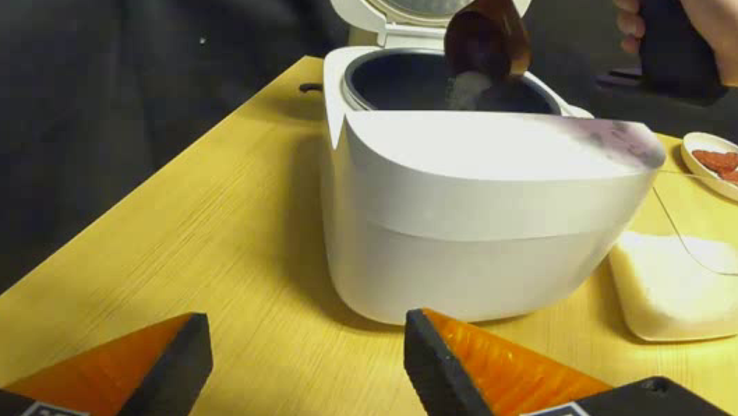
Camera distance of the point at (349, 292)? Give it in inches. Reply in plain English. That's 12.7 inches.
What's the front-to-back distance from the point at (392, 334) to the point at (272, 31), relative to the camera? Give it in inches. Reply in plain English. 18.6 inches behind.
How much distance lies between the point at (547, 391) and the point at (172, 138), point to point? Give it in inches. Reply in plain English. Close to 39.2 inches.
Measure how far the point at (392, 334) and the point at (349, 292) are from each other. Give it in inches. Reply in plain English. Around 2.4 inches, point to point.
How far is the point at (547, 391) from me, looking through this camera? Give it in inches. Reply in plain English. It's about 4.0 inches away.
